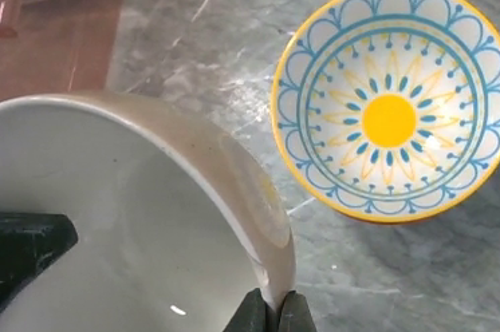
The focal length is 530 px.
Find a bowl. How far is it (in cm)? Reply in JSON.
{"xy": [396, 95], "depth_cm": 30.9}
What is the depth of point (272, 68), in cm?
38.8
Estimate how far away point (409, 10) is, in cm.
27.3
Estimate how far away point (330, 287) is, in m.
0.355
